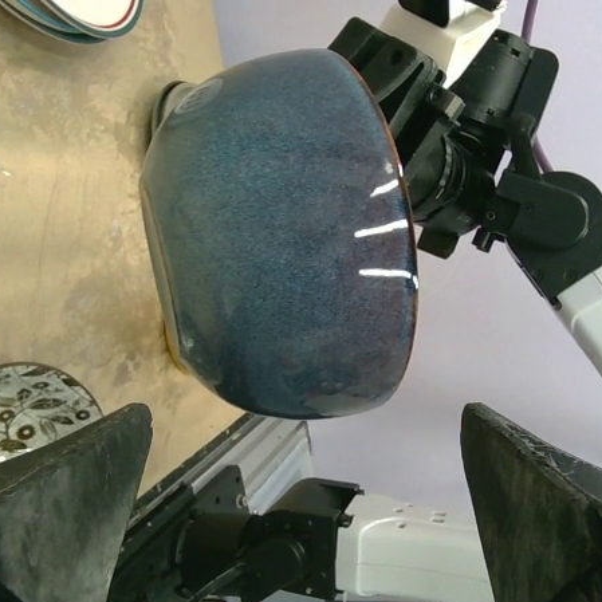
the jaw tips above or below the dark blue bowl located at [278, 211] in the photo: below
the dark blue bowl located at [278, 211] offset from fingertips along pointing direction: 39 mm
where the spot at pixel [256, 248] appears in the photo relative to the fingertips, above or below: above
